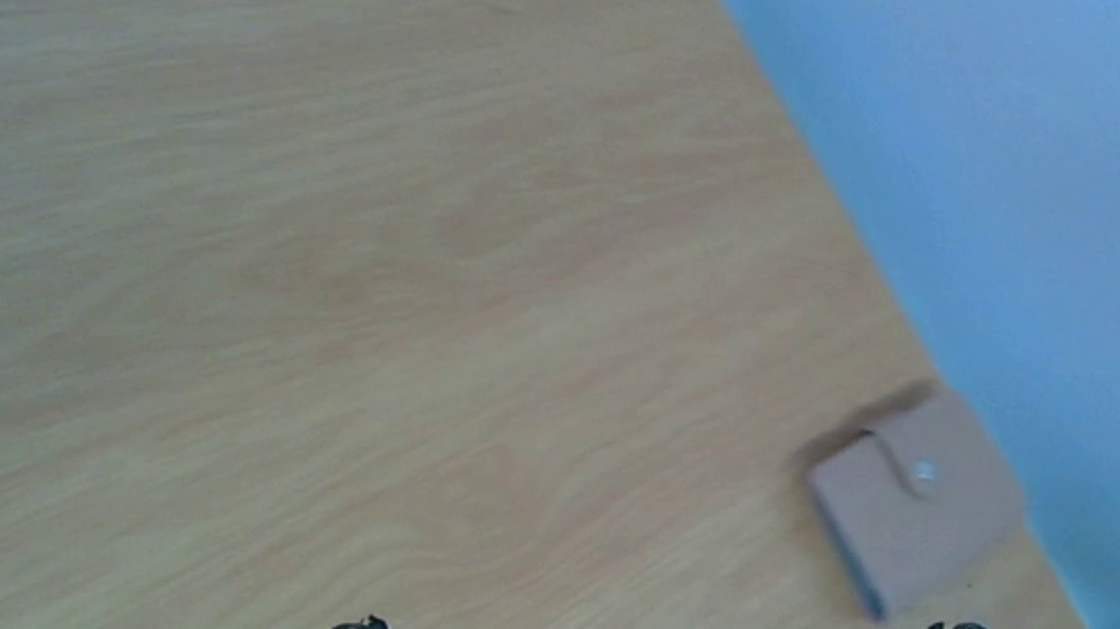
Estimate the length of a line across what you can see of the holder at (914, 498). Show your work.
Actual span ≈ 8.3 cm
Edges: (869, 420), (958, 576)
Span in pixels = sqrt((958 - 869)^2 + (576 - 420)^2) = 180 px
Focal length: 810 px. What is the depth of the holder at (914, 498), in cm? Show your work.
Depth = focal length * actual span / span in pixels = 810 * 8.3 / 180 = 37.4 cm
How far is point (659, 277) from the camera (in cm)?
37.6
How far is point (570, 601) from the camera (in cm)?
31.5
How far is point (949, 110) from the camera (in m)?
0.402
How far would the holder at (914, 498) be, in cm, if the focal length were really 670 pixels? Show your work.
Depth = focal length * actual span / span in pixels = 670 * 8.3 / 180 = 30.9 cm
